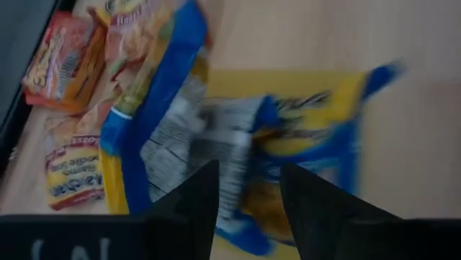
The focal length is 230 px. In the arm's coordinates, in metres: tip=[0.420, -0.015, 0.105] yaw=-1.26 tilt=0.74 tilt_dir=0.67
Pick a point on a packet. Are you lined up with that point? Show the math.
Packet: pixel (66, 67)
Where the gripper would land if lowered vertically: (281, 191)
Error right in the picture: about -0.241 m
Error up in the picture: about 0.151 m
Picture right, in the arm's axes = (cos(yaw), sin(yaw)) = (cos(-1.26), sin(-1.26)) = (0.306, -0.952)
Picture up, in the arm's axes = (-sin(yaw), cos(yaw)) = (0.952, 0.306)
Move = error right * picture right + error up * picture up = -0.241 * (0.306, -0.952) + 0.151 * (0.952, 0.306) = (0.070, 0.276) m
Goal = tip + move = (0.420, -0.015) + (0.070, 0.276) = (0.490, 0.261) m
Length of the move = sqrt(0.070^2 + 0.276^2) = 0.285 m
Lined up (within 0.02 m)? 0.285 >= 0.02, so no
